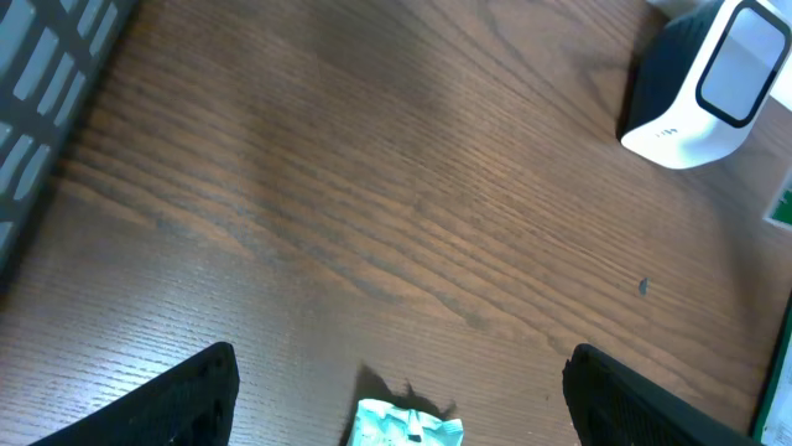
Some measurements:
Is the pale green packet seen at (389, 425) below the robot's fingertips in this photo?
Yes.

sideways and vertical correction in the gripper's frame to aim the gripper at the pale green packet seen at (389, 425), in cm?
The gripper should go 0.6 cm to the left and 16.2 cm down.

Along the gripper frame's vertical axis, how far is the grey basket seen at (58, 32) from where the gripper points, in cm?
The gripper's vertical error to the grey basket seen at (58, 32), expressed in its own frame, is 7.1 cm up.

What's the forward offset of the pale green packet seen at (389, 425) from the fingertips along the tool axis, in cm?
10.7 cm from the fingertips.

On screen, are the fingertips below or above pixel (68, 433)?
The fingertips appear above pixel (68, 433) in the photo.

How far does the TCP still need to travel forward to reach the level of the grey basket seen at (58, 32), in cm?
Estimated 9.4 cm.

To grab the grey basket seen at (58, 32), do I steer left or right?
I'm going with left.

